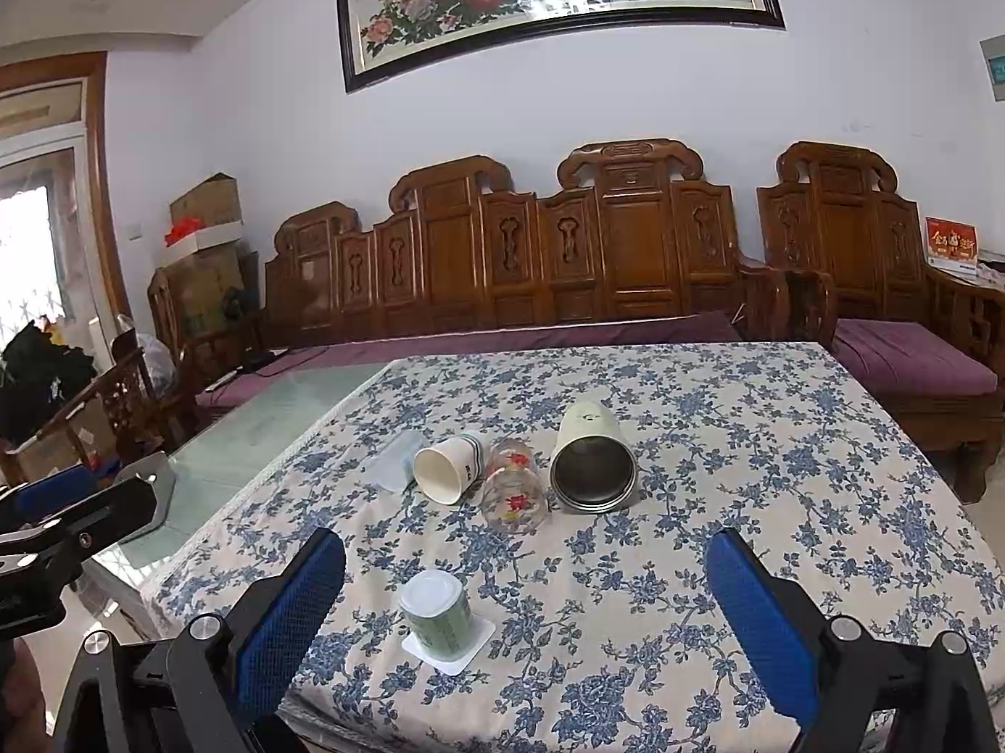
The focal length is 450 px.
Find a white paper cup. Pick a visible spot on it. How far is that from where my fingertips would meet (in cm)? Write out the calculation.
Where the fingertips would meet: pixel (529, 530), depth ≈ 12.9 cm
White paper cup: pixel (445, 469), depth ≈ 52.0 cm
Ahead = object depth − fingertip depth = 52.0 − 12.9 = 39.1 cm
Right of the fingertips ≈ -9.6 cm
Down from the fingertips ≈ 3.7 cm
Total distance = √(ahead² + right² + down²) = √(39.1² + (-9.6)² + 3.7²) = 40.4 cm
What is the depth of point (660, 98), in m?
1.283
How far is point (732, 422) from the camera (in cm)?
60.5
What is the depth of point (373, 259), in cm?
178.3
